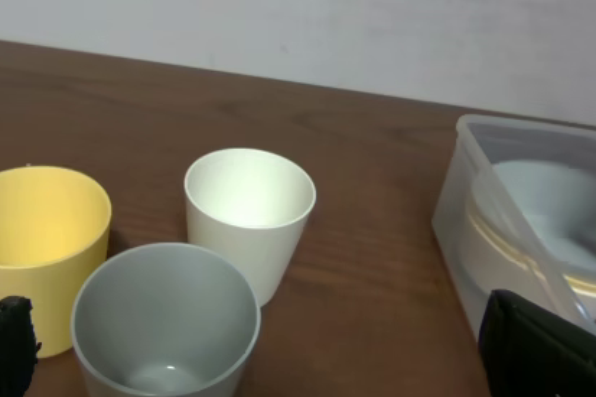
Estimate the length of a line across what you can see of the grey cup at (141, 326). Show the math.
Actual size ~ 7.6 cm
Opposite edges: (71, 326), (259, 326)
Apparent size = 259 - 71 = 188 px
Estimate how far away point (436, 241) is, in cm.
38.2
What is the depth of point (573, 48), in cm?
57.0
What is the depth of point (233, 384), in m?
0.19
